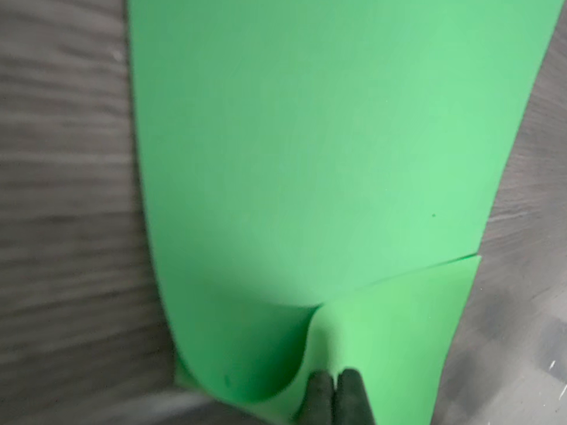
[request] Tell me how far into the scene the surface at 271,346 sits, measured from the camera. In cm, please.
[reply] 8.3cm.
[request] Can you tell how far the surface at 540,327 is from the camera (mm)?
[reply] 239mm.
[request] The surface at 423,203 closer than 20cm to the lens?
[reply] Yes.
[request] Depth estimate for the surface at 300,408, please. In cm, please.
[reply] 9.3cm.
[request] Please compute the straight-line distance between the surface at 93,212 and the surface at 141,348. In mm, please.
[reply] 23mm.
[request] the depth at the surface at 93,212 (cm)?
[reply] 5.6cm.
